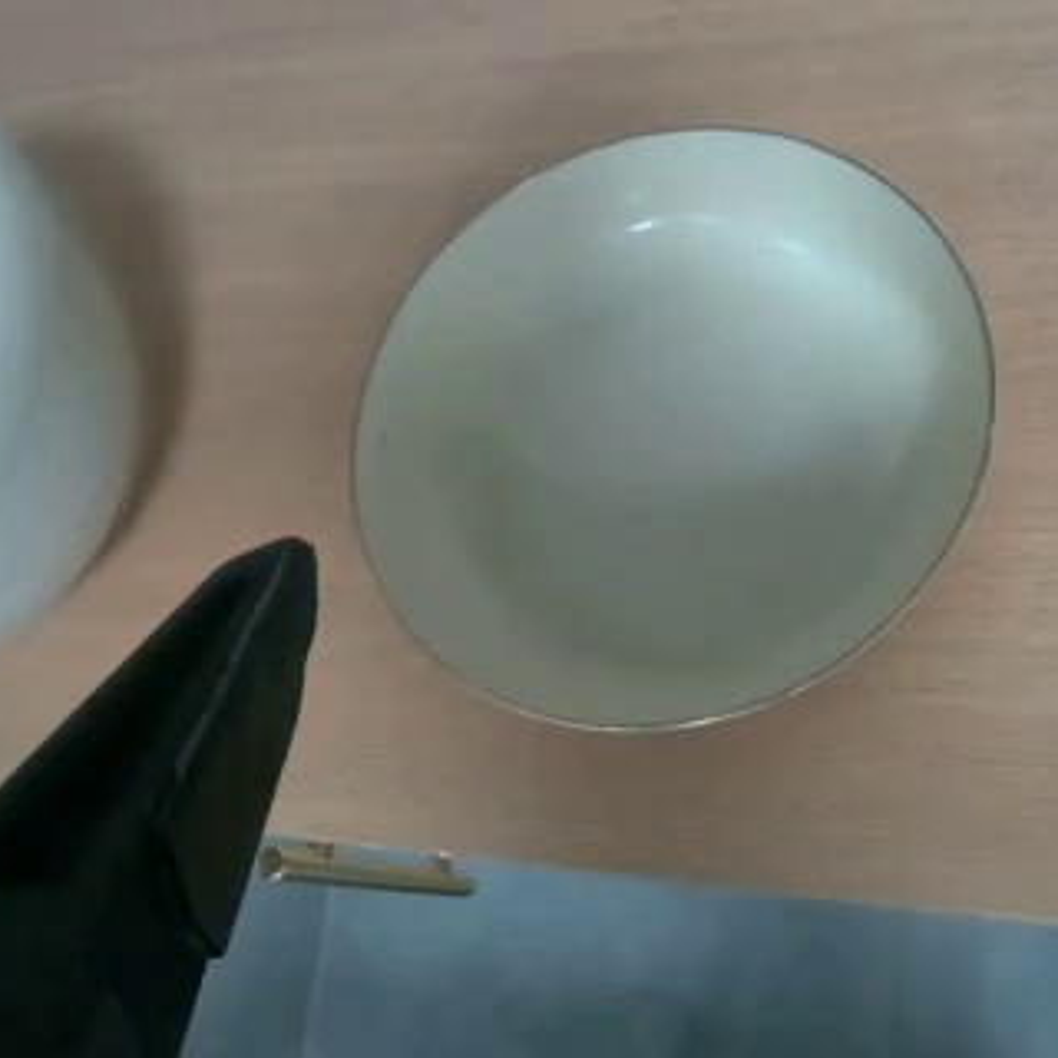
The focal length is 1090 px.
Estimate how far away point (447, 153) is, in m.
0.338
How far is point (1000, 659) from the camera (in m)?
0.252
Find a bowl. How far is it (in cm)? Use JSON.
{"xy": [676, 414], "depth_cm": 28.9}
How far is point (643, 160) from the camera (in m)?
0.277
